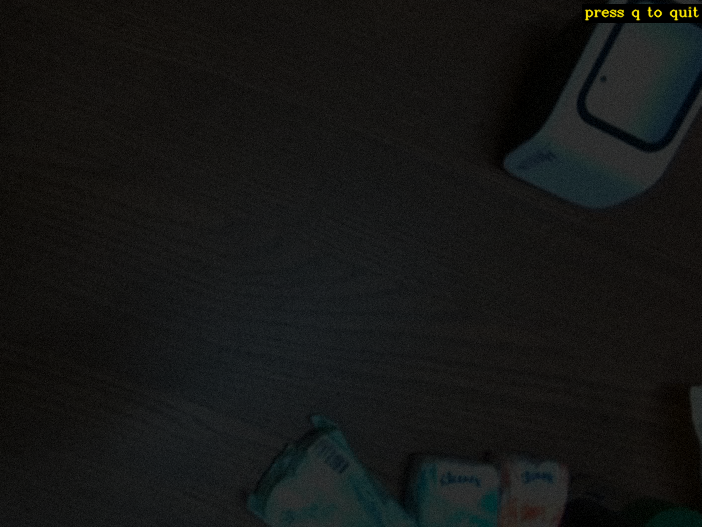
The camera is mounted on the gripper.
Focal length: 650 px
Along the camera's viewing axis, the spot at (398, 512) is forty-one centimetres out.
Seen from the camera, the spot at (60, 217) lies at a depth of thirty-nine centimetres.
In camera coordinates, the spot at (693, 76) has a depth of forty-six centimetres.
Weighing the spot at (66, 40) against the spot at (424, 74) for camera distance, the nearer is the spot at (66, 40).
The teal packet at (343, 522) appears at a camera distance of forty centimetres.
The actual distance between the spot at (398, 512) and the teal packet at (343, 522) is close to four centimetres.
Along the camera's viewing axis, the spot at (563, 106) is forty-four centimetres out.
